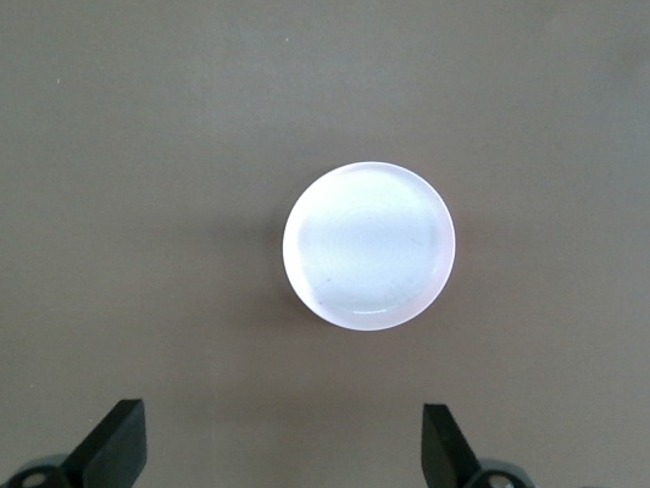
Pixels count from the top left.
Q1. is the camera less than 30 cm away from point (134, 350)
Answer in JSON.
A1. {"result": false}

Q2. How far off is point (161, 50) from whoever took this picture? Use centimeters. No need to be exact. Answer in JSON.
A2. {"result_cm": 48}

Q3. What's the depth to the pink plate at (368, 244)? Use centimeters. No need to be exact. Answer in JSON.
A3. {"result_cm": 52}

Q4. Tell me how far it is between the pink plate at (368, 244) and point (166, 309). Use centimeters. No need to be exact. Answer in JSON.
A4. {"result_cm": 24}

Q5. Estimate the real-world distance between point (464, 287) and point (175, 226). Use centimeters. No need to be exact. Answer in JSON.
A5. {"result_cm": 33}

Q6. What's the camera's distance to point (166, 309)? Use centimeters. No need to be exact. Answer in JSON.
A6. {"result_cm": 53}

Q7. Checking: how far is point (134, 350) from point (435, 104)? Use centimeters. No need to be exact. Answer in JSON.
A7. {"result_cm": 43}

